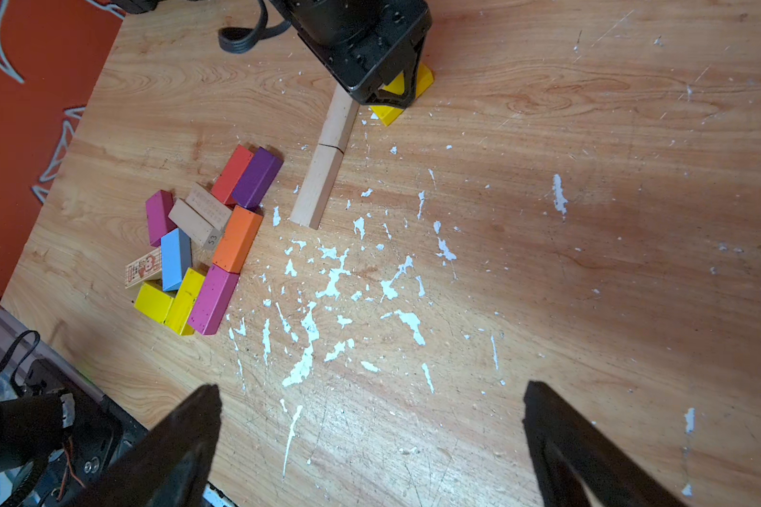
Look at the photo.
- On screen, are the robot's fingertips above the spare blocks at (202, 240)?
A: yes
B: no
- B
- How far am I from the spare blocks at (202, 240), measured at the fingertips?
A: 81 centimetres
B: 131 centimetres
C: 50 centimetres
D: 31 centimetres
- D
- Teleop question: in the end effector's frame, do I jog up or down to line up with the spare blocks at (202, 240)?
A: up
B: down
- B
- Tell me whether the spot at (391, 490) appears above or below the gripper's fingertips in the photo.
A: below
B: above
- A
